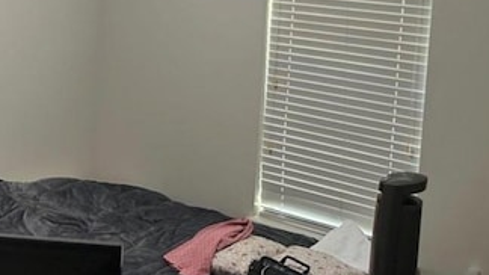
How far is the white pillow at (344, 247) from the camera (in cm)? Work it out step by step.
Opposite edges: (311, 246), (369, 272)
Real size: about 29.1 cm
Size in pixels = sqrt((369 - 311)^2 + (272 - 246)^2) = 64 px
Focal length: about 680 px
Depth = focal length * real size / size in pixels = 680 * 29.1 / 64 = 309.2 cm
